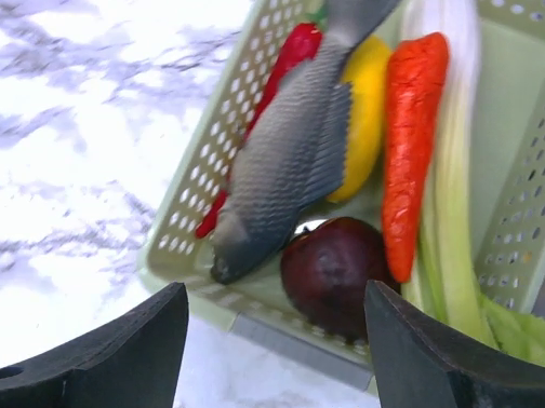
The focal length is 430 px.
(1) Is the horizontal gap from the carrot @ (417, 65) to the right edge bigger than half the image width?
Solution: No
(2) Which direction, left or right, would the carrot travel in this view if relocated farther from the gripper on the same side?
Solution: Right
